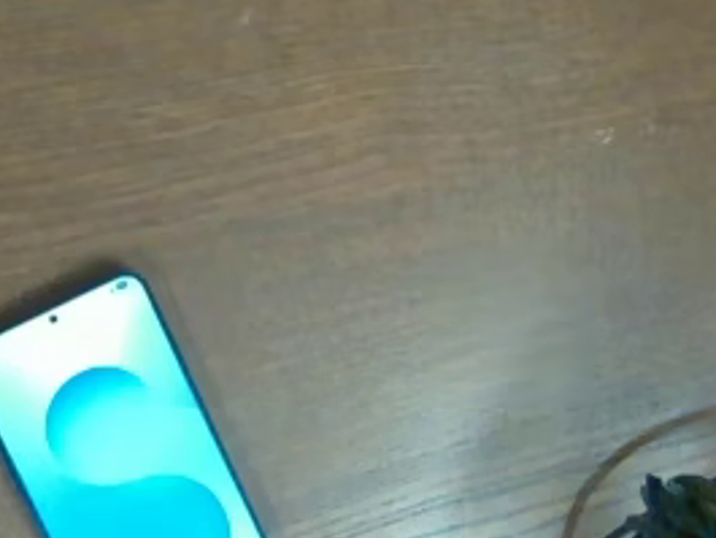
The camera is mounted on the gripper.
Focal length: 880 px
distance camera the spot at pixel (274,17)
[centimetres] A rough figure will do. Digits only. 36
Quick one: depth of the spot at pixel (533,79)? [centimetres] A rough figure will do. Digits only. 41
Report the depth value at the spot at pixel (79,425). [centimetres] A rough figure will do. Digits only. 33
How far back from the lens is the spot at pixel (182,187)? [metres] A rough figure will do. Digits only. 0.35
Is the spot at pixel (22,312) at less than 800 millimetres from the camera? yes
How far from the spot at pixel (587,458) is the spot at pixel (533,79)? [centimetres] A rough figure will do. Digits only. 18
